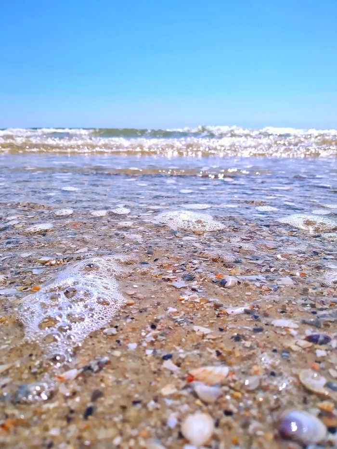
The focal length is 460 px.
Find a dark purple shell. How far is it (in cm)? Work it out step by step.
Position in the image: (318, 339)
Endpoints: (305, 338), (330, 339)
Apparent span = sqrt((330 - 305)^2 + (339 - 338)^2) = 25 px
Physical span: about 1.4 cm
Depth = focal length * physical span / apparent span = 460 * 1.4 / 25 = 25.8 cm
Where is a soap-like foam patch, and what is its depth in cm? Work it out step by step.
Position in the image: (72, 305)
Endpoints: (29, 340), (120, 266)
Apparent span = sqrt((120 - 29)^2 + (340 - 266)^2) = 117 px
Physical span: about 7.6 cm
Depth = focal length * physical span / apparent span = 460 * 7.6 / 117 = 29.9 cm
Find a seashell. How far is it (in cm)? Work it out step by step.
Position in the image: (302, 427)
Endpoints: (279, 421), (326, 434)
Apparent span = sqrt((326 - 279)^2 + (434 - 421)^2) = 49 px
Physical span: about 2.2 cm
Depth = focal length * physical span / apparent span = 460 * 2.2 / 49 = 20.7 cm
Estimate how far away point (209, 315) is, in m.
0.290
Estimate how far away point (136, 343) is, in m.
0.262
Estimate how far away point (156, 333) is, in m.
0.271
